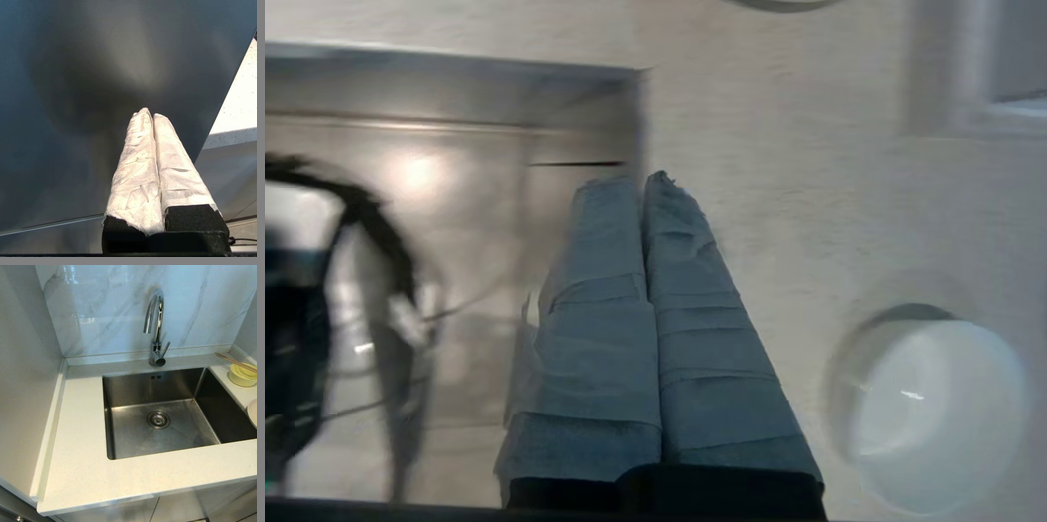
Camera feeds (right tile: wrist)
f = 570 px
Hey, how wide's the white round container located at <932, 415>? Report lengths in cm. 12 cm
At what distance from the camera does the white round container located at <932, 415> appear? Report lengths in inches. 15 in
